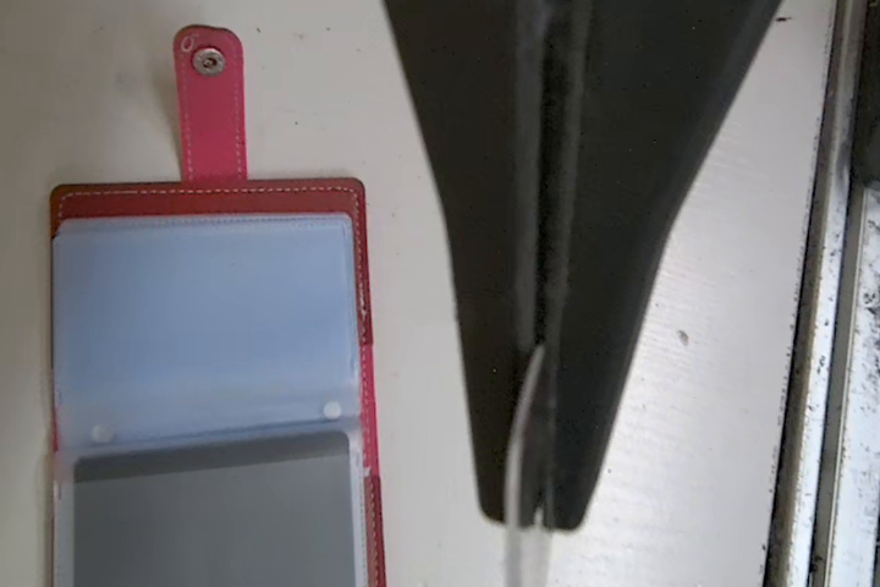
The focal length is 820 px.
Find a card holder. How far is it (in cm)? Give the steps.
Pixel: (219, 541)
Endpoints: (53, 378), (370, 360)
Span in pixels = sqrt((370 - 53)^2 + (378 - 360)^2) = 318 px
Physical span: about 10.2 cm
Depth = focal length * physical span / span in pixels = 820 * 10.2 / 318 = 26.3 cm
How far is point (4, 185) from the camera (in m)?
0.273
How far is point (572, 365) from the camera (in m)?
0.083
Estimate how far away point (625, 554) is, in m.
0.307
